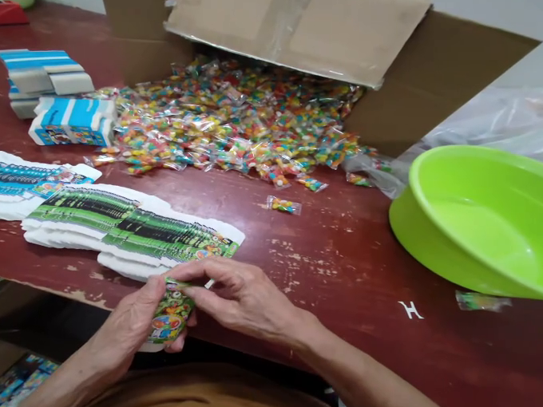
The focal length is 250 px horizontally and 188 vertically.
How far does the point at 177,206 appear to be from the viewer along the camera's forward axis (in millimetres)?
415

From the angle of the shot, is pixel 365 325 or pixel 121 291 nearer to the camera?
pixel 121 291

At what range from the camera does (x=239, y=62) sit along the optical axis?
1.842 feet

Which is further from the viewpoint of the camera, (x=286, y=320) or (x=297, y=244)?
(x=297, y=244)

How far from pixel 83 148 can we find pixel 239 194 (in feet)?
1.088

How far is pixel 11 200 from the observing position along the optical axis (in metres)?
0.317

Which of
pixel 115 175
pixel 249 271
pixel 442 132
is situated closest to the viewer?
pixel 249 271

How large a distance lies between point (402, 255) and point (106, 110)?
65.7cm

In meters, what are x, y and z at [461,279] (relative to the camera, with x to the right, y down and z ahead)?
(0.299, 0.164, 0.468)

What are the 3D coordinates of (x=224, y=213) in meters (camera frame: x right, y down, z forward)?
(-0.084, 0.023, 0.429)

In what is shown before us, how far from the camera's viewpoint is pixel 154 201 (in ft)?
1.258

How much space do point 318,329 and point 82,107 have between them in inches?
23.67

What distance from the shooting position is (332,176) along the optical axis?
57.2 centimetres

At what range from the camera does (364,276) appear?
1.410 feet

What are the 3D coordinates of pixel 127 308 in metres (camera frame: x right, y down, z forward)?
(-0.133, 0.129, 0.213)

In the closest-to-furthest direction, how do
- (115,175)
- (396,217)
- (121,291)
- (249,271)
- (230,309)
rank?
(230,309), (249,271), (121,291), (115,175), (396,217)

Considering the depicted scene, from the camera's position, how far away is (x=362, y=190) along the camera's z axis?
0.575 metres

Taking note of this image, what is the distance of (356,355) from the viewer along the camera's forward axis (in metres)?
0.242

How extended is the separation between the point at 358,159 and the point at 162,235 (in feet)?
1.496

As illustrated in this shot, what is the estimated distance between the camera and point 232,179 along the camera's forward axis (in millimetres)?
492

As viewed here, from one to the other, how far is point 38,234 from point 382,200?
0.606 metres

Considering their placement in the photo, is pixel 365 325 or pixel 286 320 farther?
pixel 365 325

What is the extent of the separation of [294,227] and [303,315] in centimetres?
22.3
